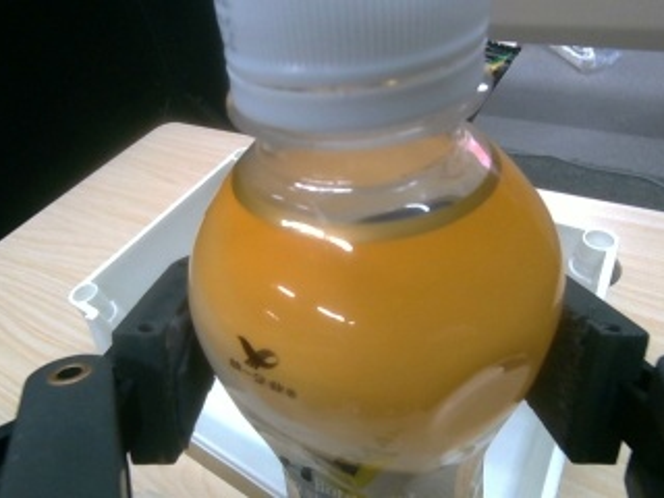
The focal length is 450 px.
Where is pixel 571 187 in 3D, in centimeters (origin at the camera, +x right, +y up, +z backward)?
(71.4, 18.3, -137.1)

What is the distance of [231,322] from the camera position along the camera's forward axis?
0.206ft

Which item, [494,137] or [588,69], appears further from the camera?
[588,69]

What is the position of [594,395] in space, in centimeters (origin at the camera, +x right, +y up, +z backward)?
(4.2, -2.3, -7.3)

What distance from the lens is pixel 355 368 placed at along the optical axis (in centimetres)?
5.6

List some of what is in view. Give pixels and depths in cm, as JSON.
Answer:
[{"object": "orange bottle", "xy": [374, 335], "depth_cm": 5.6}]

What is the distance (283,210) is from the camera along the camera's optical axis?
6.1 cm

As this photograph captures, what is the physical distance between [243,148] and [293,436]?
1.700 ft

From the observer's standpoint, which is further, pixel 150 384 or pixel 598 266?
pixel 598 266

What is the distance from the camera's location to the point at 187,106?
147.0 cm

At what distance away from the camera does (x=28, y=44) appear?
40.52 inches

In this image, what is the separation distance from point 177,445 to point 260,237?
39mm

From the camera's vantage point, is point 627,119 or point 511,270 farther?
point 627,119

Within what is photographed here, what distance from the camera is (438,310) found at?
0.057 meters

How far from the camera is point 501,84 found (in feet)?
6.077

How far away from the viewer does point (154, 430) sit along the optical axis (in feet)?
0.233

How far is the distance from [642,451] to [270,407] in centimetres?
5.5

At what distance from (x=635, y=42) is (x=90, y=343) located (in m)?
1.483
